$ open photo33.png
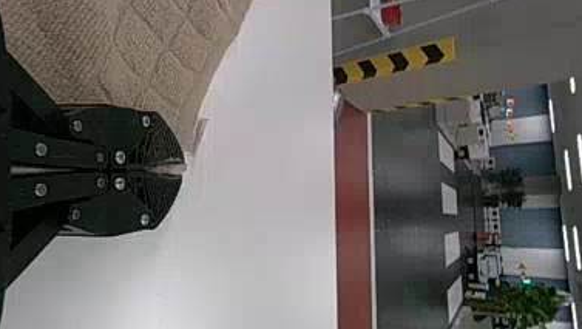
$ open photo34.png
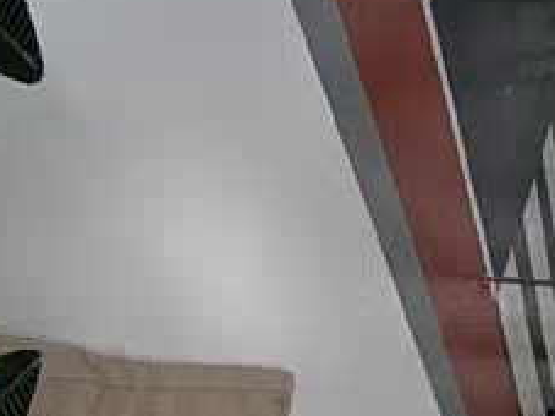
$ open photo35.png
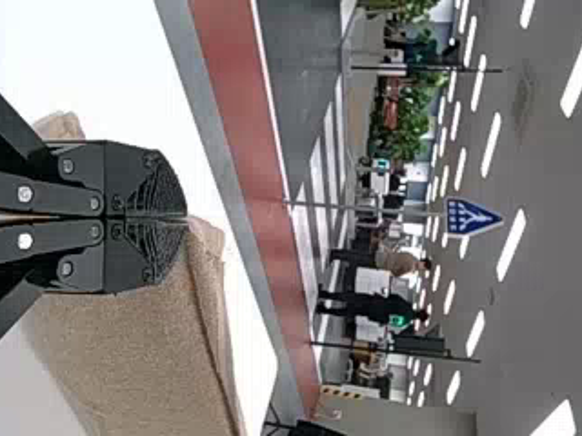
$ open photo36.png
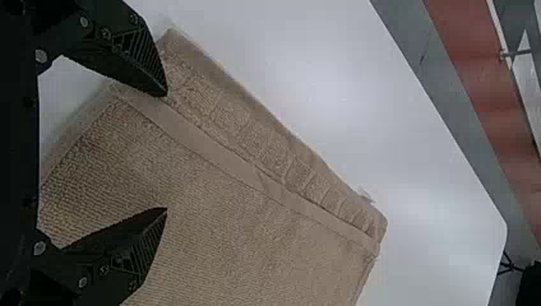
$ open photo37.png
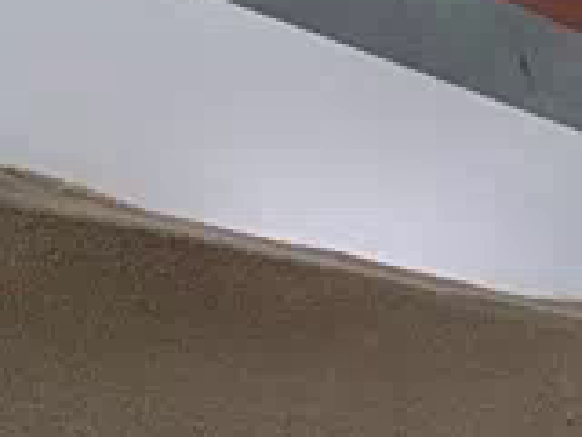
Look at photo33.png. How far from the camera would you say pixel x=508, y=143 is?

458.5 inches.

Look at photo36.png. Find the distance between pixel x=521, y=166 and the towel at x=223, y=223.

172.3 inches.

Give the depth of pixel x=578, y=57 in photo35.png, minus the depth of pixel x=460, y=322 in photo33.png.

-114.4 inches.

